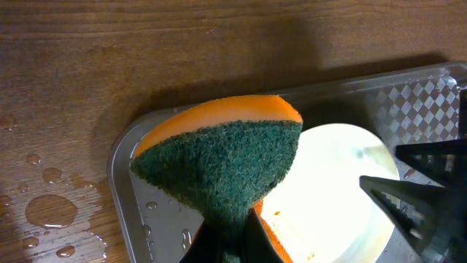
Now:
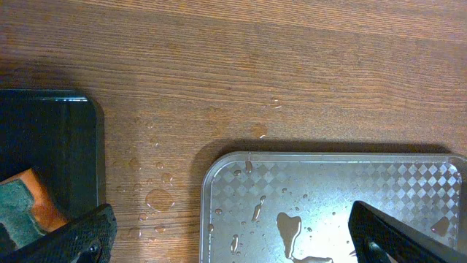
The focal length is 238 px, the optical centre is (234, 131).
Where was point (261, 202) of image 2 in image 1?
hidden
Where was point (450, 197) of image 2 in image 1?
[449, 118]
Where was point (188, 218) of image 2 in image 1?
[109, 224]
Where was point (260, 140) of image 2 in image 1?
[192, 88]
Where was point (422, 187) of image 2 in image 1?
[418, 112]
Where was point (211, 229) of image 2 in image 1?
[148, 232]
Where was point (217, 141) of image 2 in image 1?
[121, 102]
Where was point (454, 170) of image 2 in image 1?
[454, 83]
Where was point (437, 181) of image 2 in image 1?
[434, 101]
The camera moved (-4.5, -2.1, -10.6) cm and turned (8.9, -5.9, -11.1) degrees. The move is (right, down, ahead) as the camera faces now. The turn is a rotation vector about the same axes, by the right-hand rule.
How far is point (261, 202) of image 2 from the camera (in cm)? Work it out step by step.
Same point in image 1: hidden, so can't triangulate
Depth ≈ 31.8 cm
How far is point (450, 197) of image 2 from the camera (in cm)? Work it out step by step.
Same point in image 1: (449, 118)
Lens distortion: small
Corrected for the turn = (449, 118) rotated by (-8.9, 5.9, 11.1) degrees = (497, 205)
Shift in x = 497 - 450 = 47 px
Pixels from centre = 497 - 234 = 263 px
Depth = (focal length × move right - pixels from centre × move ahead) / shift = (238 × (-4.5) - 263 × (-10.6)) / 47 = (-1071 - (-2787.8)) / 47 = 1716.8 / 47 = 36.5 cm
